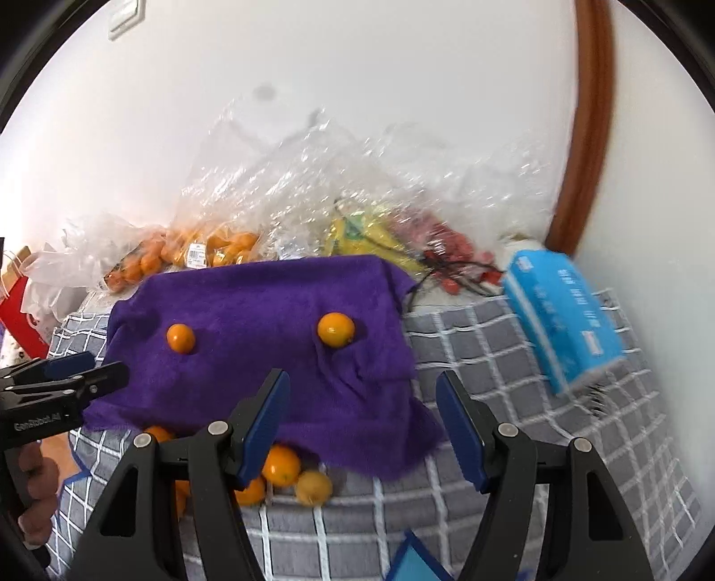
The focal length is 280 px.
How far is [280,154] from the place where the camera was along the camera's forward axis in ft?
1.092

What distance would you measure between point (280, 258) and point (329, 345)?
0.144 m

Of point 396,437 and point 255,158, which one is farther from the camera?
point 255,158

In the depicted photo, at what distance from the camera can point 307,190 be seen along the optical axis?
0.336 meters

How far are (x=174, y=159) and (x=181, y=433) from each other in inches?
16.39

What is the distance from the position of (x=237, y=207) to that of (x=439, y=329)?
1.048ft

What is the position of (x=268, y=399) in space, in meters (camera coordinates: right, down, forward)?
(-0.032, 0.033, 0.087)

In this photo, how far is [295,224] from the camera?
1.114 ft

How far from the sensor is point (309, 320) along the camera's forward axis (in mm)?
294

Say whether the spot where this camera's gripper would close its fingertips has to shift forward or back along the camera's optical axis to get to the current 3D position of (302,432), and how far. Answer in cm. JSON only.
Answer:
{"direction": "forward", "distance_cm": 5.0}

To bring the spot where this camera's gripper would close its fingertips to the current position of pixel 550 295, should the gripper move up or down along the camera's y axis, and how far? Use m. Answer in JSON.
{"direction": "up", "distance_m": 0.045}

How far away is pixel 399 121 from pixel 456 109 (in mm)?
92

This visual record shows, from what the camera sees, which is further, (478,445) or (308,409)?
(308,409)

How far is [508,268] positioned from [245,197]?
36.1 centimetres

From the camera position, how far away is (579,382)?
19.3 cm

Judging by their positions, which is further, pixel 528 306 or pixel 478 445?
pixel 528 306

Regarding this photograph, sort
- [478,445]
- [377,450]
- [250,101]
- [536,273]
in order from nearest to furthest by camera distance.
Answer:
1. [478,445]
2. [377,450]
3. [536,273]
4. [250,101]

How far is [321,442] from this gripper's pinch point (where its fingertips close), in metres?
0.088

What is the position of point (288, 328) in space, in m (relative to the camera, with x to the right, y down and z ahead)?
(-0.079, 0.026, 0.286)

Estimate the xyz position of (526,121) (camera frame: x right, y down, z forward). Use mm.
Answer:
(272, -304, 322)

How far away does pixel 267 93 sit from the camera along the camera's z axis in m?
0.291

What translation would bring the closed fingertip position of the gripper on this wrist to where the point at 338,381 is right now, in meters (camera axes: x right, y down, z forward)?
(-0.023, 0.031, 0.106)

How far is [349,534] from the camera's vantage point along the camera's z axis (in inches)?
5.69

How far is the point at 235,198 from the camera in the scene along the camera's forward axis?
1.140ft

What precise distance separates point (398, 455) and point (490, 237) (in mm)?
319

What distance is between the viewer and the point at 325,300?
313mm

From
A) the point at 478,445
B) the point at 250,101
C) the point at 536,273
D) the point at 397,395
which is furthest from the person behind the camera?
the point at 250,101
